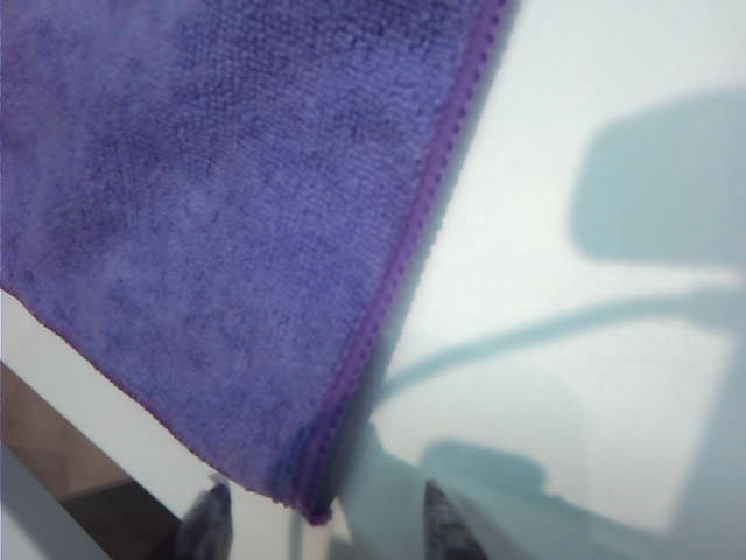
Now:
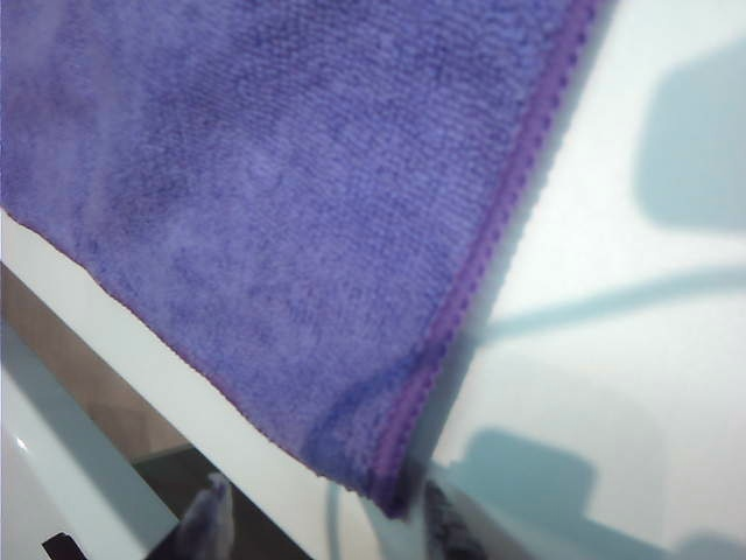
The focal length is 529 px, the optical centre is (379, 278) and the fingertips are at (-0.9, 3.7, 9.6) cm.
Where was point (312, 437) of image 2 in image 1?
[242, 453]
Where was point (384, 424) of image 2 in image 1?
[307, 436]
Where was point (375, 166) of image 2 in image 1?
[302, 208]
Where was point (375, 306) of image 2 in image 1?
[301, 331]
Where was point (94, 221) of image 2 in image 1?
[30, 252]
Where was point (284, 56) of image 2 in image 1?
[221, 109]
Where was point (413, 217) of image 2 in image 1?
[334, 253]
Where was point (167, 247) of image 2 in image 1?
[104, 278]
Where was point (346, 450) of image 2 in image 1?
[273, 463]
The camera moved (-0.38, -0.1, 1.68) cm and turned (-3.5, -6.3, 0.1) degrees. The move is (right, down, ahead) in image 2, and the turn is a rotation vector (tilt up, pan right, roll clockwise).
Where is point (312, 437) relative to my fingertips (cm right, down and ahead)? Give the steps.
Match in image 1: (242, 453)
Lens distortion: small
Corrected for the turn = (242, 453) rotated by (3.5, 6.3, -0.1) degrees = (305, 415)
Parallax in y = 415 - 437 = -22 px
Pixels from centre = 415 - 278 = 137 px
Depth = (focal length * move down - pixels from centre * move ahead) / parallax = (529 * (-0.1) - 137 * 1.68) / (-22) = (-52.9 - 230.16) / (-22) = -283.06 / (-22) = 12.9 cm
Right of the camera = (x - centre x) * depth / focal length = (312 - 379) * 12.9 / 529 = -1.6 cm
Down from the camera = (y - centre y) * depth / focal length = (437 - 278) * 12.9 / 529 = 3.9 cm
Offset = (right, down, depth) - fingertips = (-1.6, 3.9, 12.9) - (-0.9, 3.7, 9.6) = (-0.7, 0.2, 3.3) cm
If I closed now, would that point be between the fingertips? no
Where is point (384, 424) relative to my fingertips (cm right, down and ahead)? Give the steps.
Match in image 1: (307, 436)
Lens distortion: small
Corrected for the turn = (307, 436) rotated by (3.5, 6.3, -0.1) degrees = (367, 400)
Parallax in y = 400 - 424 = -24 px
Pixels from centre = 400 - 278 = 122 px
Depth = (focal length * move down - pixels from centre * move ahead) / parallax = (529 * (-0.1) - 122 * 1.68) / (-24) = (-52.9 - 204.96) / (-24) = -257.86 / (-24) = 10.7 cm
Right of the camera = (x - centre x) * depth / focal length = (384 - 379) * 10.7 / 529 = 0.1 cm
Down from the camera = (y - centre y) * depth / focal length = (424 - 278) * 10.7 / 529 = 3.0 cm
Offset = (right, down, depth) - fingertips = (0.1, 3.0, 10.7) - (-0.9, 3.7, 9.6) = (1.0, -0.7, 1.1) cm
If I closed now, would that point be between the fingertips? maybe
